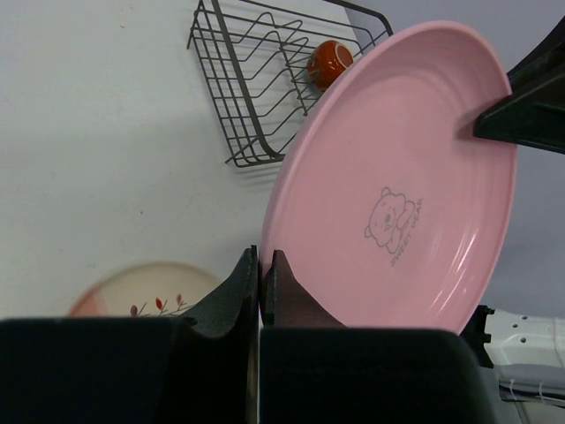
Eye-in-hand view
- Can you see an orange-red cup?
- yes
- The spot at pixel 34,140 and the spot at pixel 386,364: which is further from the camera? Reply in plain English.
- The spot at pixel 34,140 is deeper.
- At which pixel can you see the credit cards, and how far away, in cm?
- I can't see the credit cards here.
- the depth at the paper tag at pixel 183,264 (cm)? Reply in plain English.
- I'd need a view that shows the paper tag, and this one doesn't.
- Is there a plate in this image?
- yes
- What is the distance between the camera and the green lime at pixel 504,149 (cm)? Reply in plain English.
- I'd need a view that shows the green lime, and this one doesn't.
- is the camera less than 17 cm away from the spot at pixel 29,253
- no
